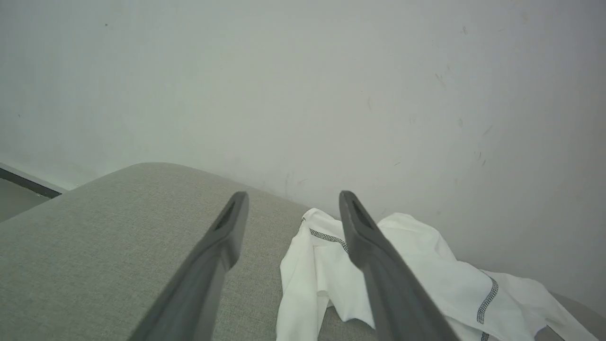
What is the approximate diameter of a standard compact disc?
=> About 12 centimetres.
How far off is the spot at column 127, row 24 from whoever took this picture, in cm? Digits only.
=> 50.7
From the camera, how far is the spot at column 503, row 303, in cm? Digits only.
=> 28.6
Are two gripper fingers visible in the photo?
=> Yes, two are visible.
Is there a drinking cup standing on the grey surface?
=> No, there is not.
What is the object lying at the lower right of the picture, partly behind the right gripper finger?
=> It is a crumpled piece of white fabric with dark patterned trim.
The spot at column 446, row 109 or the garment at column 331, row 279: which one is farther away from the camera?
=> spot at column 446, row 109
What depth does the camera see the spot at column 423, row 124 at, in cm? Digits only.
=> 50.5
